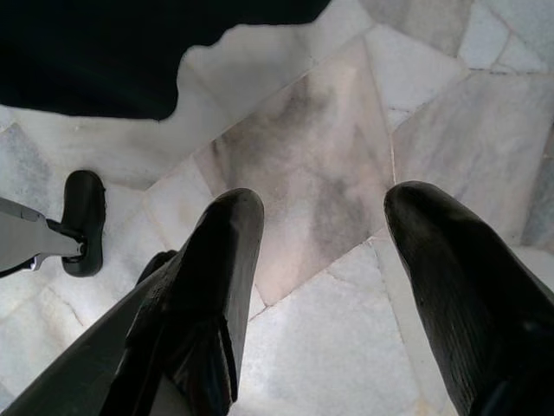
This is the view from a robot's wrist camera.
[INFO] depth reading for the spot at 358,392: 68.3 cm
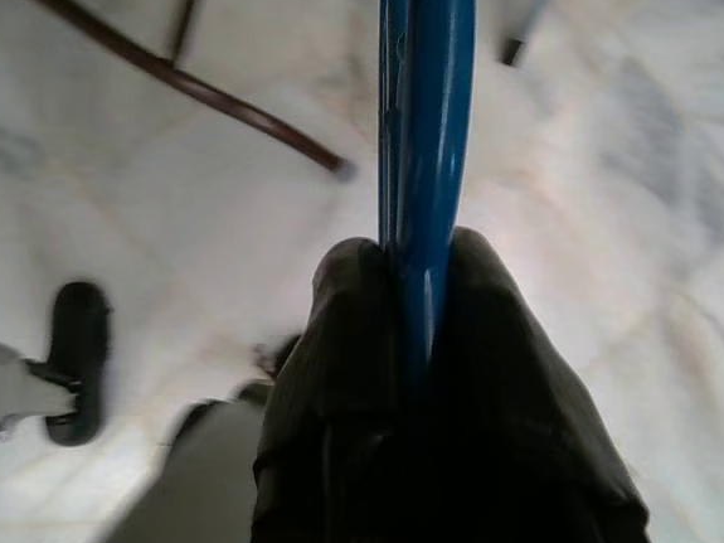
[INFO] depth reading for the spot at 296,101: 62.1 cm
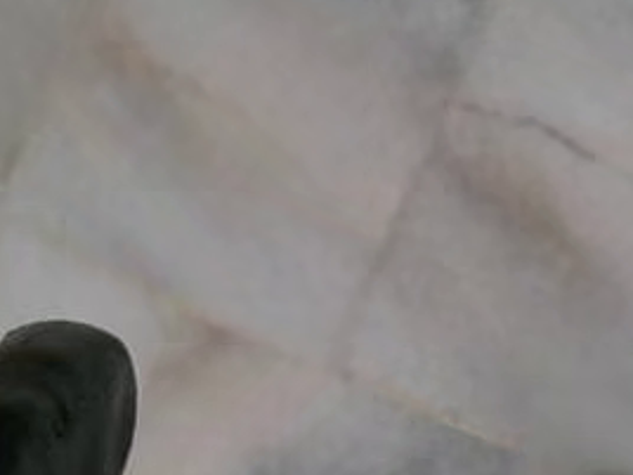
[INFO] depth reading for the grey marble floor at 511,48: 62.5 cm
